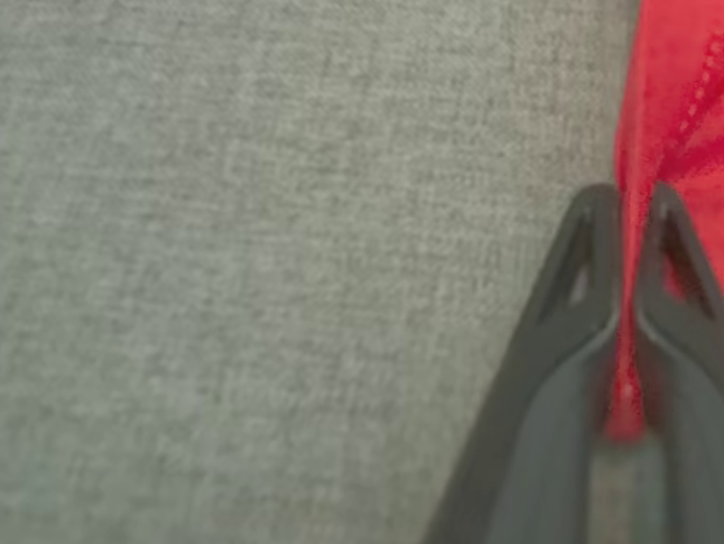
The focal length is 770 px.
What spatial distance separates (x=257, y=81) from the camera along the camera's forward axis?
0.116 metres

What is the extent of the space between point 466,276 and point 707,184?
35mm

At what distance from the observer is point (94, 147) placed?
0.384 feet

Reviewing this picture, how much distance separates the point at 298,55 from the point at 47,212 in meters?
0.039

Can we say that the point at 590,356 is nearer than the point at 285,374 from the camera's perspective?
Yes

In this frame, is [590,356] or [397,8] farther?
[397,8]

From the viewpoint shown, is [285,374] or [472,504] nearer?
[472,504]

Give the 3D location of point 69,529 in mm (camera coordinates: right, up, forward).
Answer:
(-31, -28, 100)

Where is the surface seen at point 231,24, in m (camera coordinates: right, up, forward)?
(-0.019, 0.037, 0.120)

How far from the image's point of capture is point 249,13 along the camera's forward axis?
0.121 metres

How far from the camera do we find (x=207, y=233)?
0.357 ft

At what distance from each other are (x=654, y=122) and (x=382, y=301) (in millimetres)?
43

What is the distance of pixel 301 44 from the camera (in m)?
0.117

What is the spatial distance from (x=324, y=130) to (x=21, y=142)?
0.041 meters

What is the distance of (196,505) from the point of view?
0.098m

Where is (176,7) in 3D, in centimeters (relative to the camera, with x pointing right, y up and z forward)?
(-2.8, 4.1, 12.4)

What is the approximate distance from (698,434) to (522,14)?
0.071 meters

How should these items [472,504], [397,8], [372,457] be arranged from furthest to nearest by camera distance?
1. [397,8]
2. [372,457]
3. [472,504]

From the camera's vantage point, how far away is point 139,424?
10.2 centimetres

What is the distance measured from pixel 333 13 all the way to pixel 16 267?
54mm

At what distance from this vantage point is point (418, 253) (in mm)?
101

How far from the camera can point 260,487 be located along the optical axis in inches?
3.81

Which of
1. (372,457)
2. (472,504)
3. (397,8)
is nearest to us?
(472,504)
